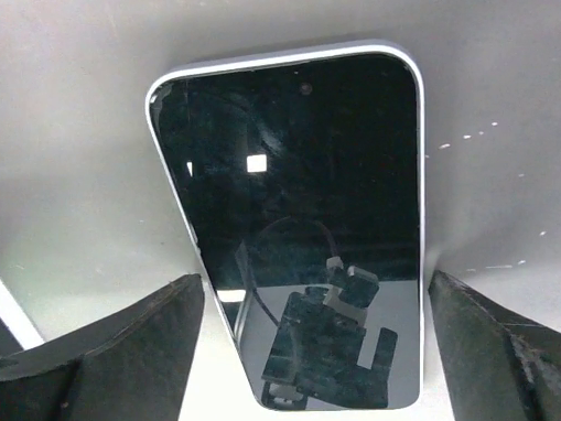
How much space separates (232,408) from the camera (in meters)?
0.20

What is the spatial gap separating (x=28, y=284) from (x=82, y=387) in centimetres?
11.4

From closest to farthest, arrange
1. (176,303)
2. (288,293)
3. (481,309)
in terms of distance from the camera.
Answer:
(481,309) → (176,303) → (288,293)

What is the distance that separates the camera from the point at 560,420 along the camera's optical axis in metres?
0.06

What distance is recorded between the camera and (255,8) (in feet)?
0.35

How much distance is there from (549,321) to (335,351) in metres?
0.08

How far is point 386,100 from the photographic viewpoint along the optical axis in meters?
0.11

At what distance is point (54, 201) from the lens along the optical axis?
0.483 feet

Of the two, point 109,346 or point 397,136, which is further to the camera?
point 397,136

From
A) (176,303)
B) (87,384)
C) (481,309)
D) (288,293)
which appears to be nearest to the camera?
(87,384)

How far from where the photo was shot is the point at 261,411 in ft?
0.65

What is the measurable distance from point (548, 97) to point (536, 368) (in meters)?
0.07

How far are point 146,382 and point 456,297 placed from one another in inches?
3.20

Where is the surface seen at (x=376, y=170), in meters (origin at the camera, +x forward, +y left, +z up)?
(0.117, -0.026, 0.011)

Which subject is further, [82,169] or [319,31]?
[82,169]

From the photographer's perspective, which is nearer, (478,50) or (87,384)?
(87,384)

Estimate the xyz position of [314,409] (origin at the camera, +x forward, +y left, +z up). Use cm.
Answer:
(17.9, -1.5, -8.5)

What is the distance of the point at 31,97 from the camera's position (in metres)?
0.13

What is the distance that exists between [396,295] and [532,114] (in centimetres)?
6.9

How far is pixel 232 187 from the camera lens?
125 mm

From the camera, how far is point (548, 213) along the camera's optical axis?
0.13m

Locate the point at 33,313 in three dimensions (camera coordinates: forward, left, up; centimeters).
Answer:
(17.9, 10.0, -4.2)

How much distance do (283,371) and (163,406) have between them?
0.07 metres
